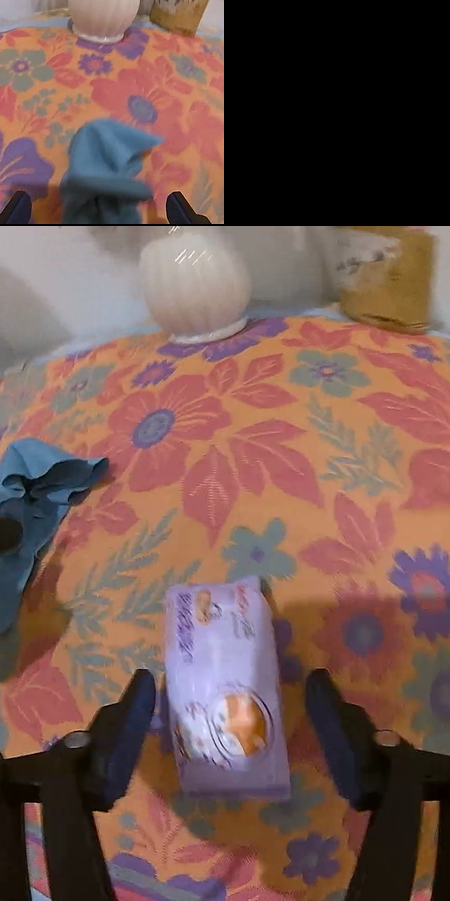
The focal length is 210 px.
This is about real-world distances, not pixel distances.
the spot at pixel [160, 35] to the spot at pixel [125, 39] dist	2.9 inches
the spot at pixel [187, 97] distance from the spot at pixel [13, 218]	8.7 inches
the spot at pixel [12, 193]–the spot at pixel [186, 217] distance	4.4 inches
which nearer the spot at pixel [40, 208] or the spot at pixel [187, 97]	the spot at pixel [40, 208]
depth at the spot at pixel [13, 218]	3.1 inches
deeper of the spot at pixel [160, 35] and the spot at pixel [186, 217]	the spot at pixel [160, 35]
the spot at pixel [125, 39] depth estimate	11.6 inches
